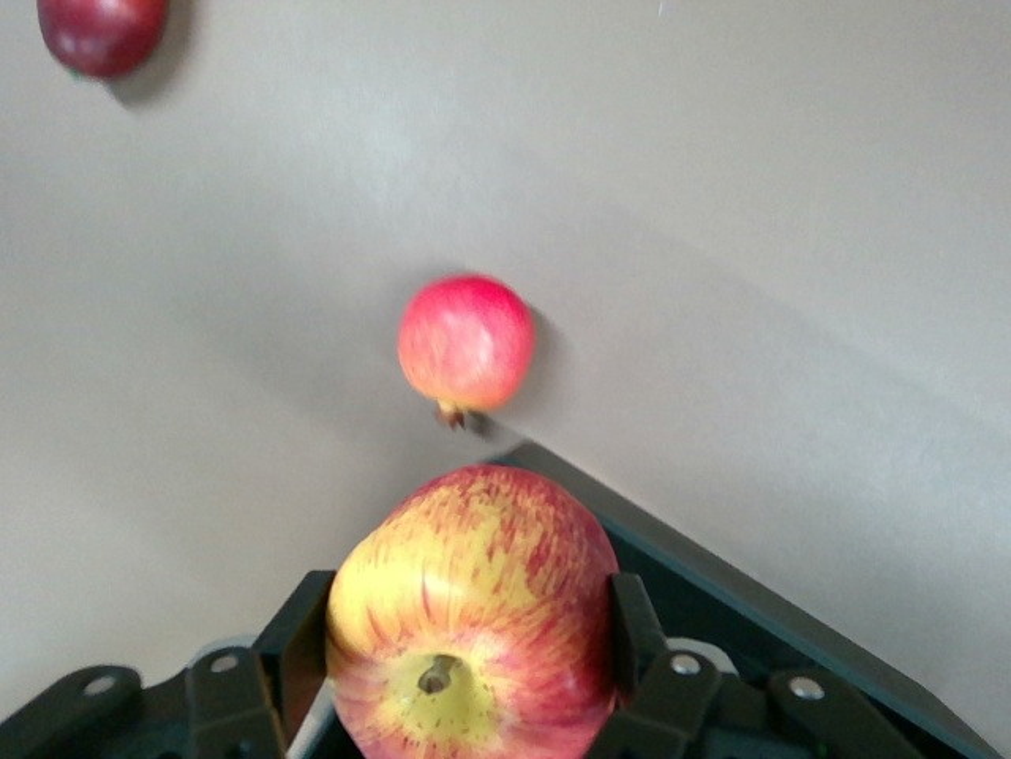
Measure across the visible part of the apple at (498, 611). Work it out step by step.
Physical size: about 6.2 cm
Opposite edges: (327, 611), (610, 611)
Apparent size = 610 - 327 = 283 px
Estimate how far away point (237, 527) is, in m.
0.430
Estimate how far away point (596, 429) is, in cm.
38.3
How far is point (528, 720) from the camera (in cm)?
12.0
